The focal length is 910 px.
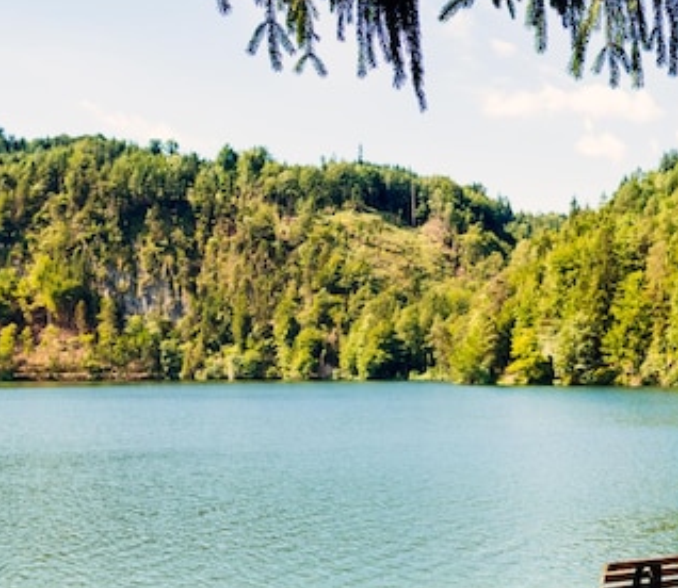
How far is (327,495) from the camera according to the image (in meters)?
31.6

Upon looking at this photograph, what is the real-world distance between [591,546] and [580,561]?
1.63 meters

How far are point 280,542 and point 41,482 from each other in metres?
15.6

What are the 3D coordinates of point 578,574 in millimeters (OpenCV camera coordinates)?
(5400, 6321, 19721)

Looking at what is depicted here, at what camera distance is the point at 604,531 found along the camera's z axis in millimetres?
24037

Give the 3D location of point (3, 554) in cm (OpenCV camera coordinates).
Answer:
(-849, 669, 2357)

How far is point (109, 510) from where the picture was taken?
29927 mm

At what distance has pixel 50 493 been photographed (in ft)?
110

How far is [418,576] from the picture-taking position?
65.1 ft

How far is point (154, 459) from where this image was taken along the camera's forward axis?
43.9m

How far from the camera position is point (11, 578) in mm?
21218

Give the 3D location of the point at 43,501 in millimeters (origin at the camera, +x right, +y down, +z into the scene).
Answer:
(-9996, 7150, 31627)

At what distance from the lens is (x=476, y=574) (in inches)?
784

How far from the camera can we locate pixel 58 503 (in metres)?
31.3
